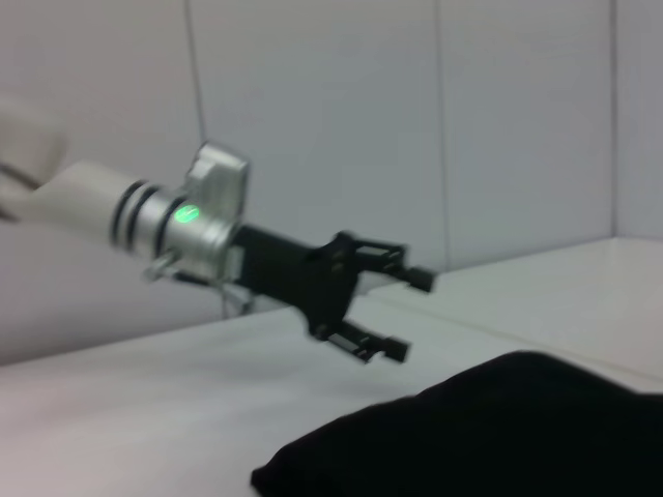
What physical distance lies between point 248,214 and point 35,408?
370 mm

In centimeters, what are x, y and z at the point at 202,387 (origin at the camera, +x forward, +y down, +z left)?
(59.3, 13.0, 12.7)

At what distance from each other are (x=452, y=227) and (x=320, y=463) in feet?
2.188

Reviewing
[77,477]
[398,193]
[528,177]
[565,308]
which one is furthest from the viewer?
[528,177]

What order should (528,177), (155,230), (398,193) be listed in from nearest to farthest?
1. (155,230)
2. (398,193)
3. (528,177)

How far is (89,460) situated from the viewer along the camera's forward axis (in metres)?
0.462

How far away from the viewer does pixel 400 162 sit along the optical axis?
960 mm

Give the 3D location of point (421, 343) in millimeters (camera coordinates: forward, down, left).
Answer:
(675, 100, -89)

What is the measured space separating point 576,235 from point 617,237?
0.321 feet

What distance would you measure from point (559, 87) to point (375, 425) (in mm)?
830

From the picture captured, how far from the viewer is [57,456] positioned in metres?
0.473

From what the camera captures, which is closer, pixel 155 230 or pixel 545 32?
pixel 155 230

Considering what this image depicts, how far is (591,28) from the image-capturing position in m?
1.107

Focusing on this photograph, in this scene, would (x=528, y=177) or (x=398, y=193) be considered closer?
(x=398, y=193)

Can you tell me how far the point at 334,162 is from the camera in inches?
35.50

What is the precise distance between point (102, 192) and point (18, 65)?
0.928ft

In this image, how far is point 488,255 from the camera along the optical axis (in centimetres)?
108.1

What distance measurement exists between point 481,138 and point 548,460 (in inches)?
28.17

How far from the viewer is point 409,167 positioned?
0.971 m

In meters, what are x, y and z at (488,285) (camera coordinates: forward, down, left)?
(0.919, 0.051, -0.220)

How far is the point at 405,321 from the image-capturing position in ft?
2.511

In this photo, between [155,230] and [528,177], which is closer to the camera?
[155,230]

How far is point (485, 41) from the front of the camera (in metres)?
1.001
